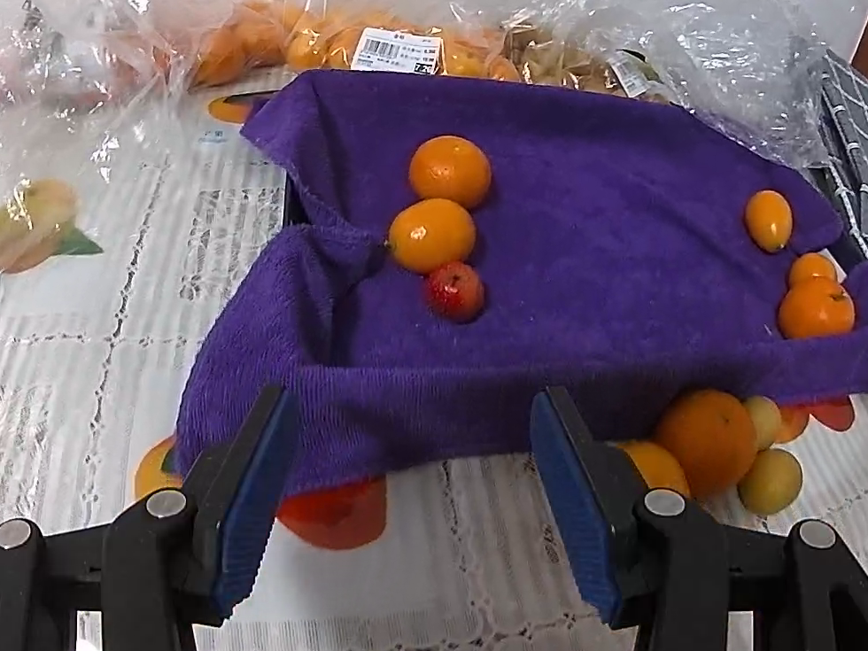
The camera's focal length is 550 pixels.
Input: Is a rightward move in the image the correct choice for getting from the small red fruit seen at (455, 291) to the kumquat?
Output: Yes
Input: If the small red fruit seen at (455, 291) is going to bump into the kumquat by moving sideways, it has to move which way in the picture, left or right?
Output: Right
